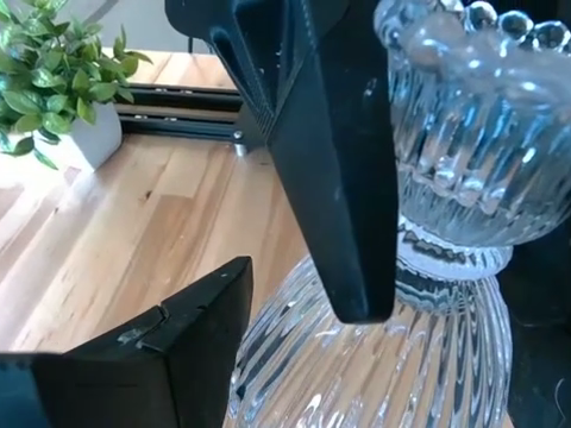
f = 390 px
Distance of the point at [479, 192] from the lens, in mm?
58 mm.
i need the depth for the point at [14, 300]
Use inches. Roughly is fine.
12 in.
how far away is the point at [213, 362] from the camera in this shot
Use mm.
78 mm.
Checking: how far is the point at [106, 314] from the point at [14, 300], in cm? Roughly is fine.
7 cm.
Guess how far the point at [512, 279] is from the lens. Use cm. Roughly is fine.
8 cm.
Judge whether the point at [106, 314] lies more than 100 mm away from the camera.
Yes.
